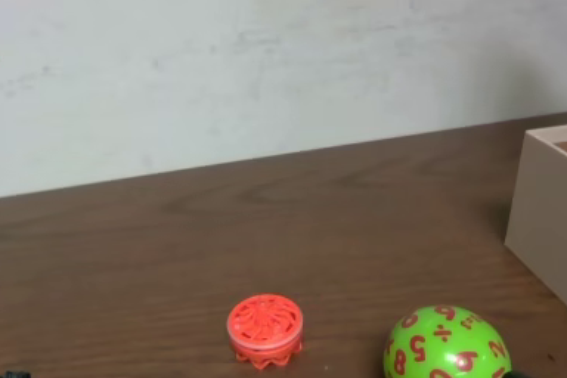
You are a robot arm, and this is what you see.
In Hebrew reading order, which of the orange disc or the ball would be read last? the orange disc
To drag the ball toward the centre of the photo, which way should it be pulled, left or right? left
